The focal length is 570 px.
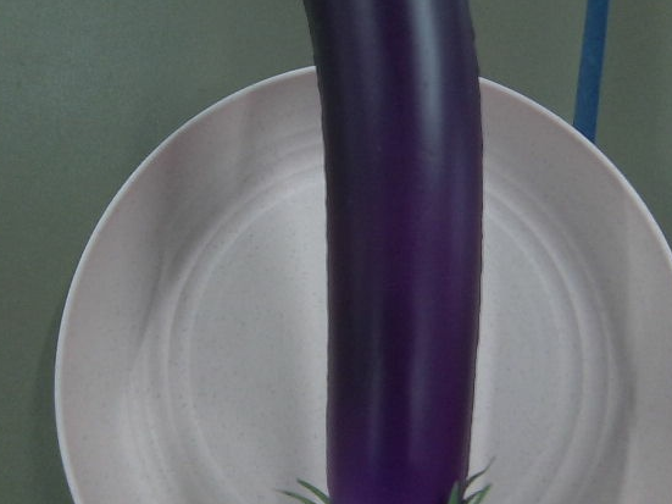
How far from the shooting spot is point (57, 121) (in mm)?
267

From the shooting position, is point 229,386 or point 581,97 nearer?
point 229,386

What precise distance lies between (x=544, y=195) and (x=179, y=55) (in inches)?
7.06

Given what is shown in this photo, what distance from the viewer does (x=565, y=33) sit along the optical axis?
263 mm

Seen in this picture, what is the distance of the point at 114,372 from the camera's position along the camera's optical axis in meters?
0.218

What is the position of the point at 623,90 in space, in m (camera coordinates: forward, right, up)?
(0.253, 0.130, 0.073)

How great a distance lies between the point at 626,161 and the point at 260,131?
0.521 ft

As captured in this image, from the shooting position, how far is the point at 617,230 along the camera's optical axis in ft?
0.703

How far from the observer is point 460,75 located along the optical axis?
101 millimetres

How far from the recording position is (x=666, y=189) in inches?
9.44

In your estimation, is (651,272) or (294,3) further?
(294,3)

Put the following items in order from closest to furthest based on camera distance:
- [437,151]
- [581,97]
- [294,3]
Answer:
[437,151]
[581,97]
[294,3]

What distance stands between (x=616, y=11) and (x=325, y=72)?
224 mm

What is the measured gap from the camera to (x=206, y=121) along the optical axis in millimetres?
229

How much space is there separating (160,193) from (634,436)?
20.2 centimetres

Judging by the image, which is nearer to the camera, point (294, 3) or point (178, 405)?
point (178, 405)

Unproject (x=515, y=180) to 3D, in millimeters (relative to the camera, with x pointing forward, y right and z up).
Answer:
(235, 75, 30)

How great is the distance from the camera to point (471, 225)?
10.5 cm

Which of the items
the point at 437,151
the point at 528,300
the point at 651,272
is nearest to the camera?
the point at 437,151

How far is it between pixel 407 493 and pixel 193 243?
0.157 metres

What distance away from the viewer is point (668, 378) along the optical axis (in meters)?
0.199

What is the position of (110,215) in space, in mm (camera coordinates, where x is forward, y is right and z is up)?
(219, -86, 14)

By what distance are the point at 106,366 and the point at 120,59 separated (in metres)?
0.147
